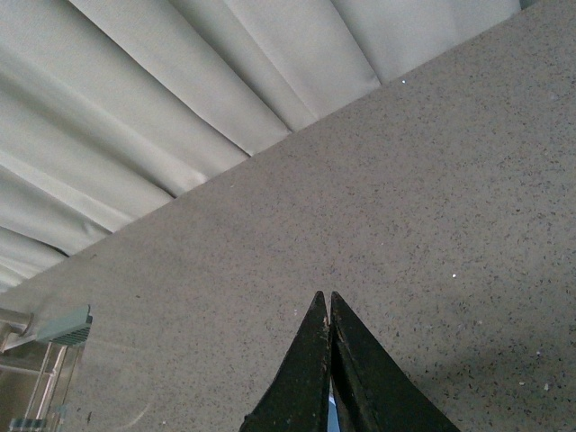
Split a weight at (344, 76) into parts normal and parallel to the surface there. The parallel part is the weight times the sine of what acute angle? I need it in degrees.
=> 87 deg
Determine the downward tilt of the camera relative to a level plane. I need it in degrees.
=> 42 deg
